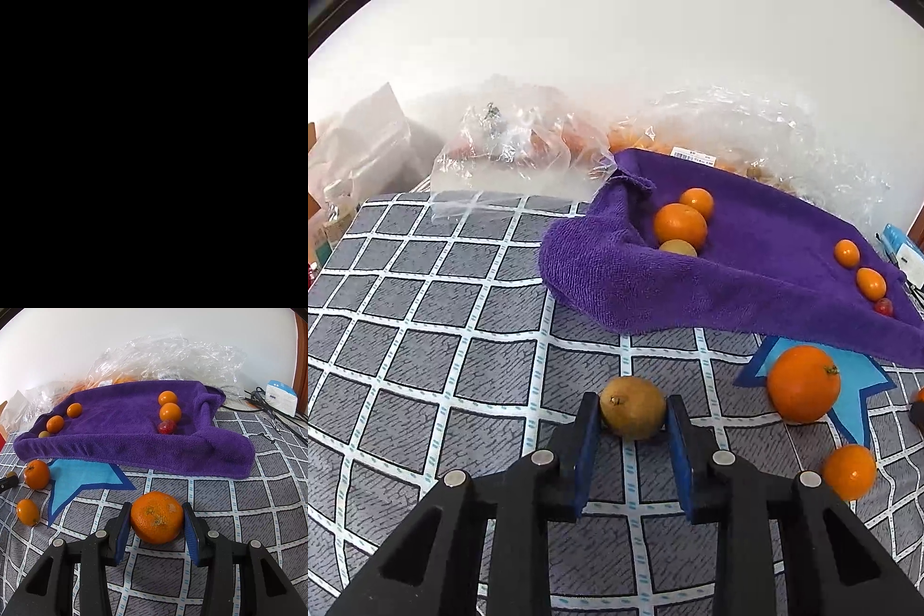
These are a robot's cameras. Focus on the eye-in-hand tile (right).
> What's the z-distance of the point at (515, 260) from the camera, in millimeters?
180 millimeters.
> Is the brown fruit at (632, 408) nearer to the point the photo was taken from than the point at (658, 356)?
Yes.
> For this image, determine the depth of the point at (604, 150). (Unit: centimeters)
22.9 centimeters.
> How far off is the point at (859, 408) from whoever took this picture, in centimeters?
13.6 centimeters.
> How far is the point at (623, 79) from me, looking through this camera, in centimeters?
33.9 centimeters.
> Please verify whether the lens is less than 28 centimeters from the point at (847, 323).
Yes.
